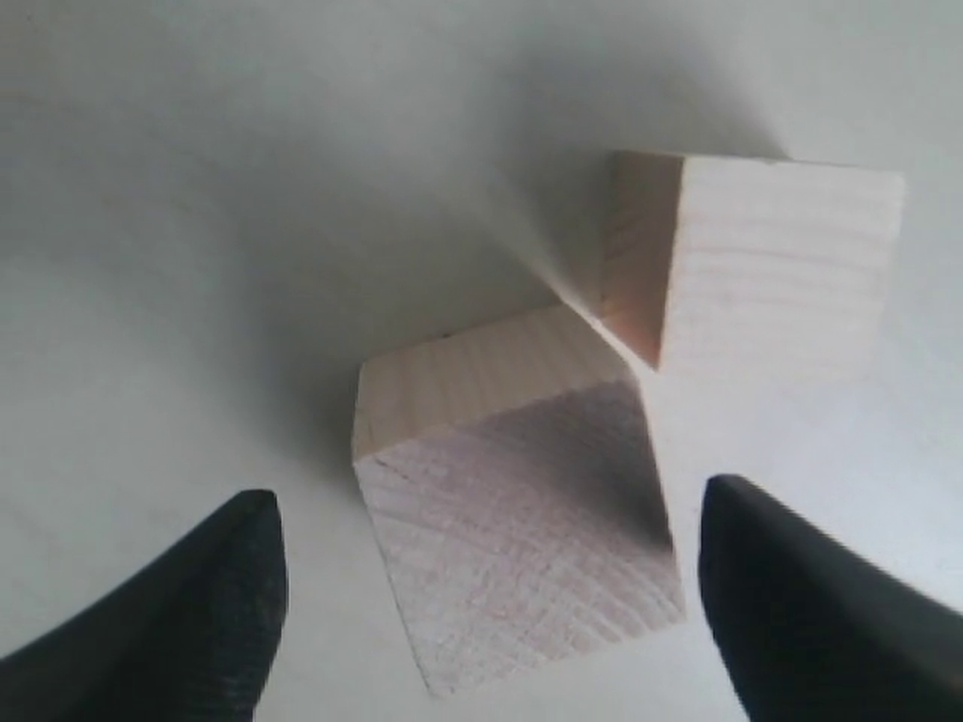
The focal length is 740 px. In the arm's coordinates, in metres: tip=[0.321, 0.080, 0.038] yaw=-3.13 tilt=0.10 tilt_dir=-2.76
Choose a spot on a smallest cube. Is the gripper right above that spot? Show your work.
Smallest cube: at (747, 266)
Going straight down, the gripper lands at: (487, 532)
Error right in the picture ≈ 0.044 m
Error up in the picture ≈ 0.041 m
Picture right, in the arm's axes = (cos(yaw), sin(yaw)) = (cos(-3.13), sin(-3.13)) = (-1.000, -0.012)
Picture up, in the arm's axes = (-sin(yaw), cos(yaw)) = (0.012, -1.000)
Move = error right · picture right + error up · picture up = 0.044 · (-1.000, -0.012) + 0.041 · (0.012, -1.000) = (-0.044, -0.042) m
New position = tip + move = (0.321, 0.080) + (-0.044, -0.042) = (0.277, 0.038) m
Length of the move = √((-0.044)² + (-0.042)²) = 0.061 m
Lined up (within 0.02 m)? 0.061 ≥ 0.02, so no
